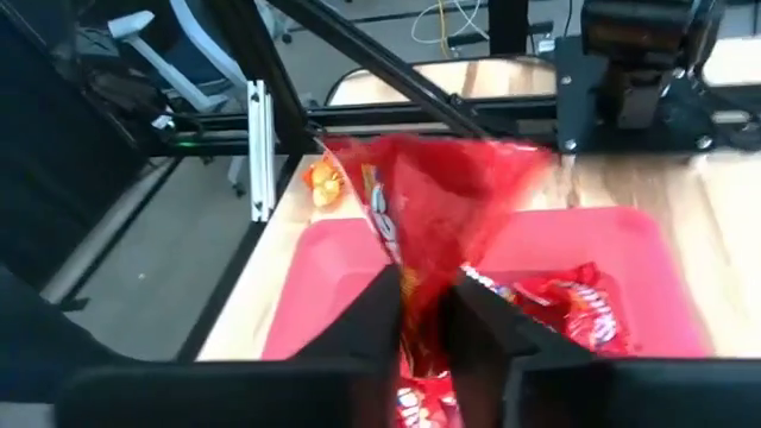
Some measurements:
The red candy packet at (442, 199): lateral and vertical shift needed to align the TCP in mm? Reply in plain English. Translate 2 mm to the right and 27 mm up.
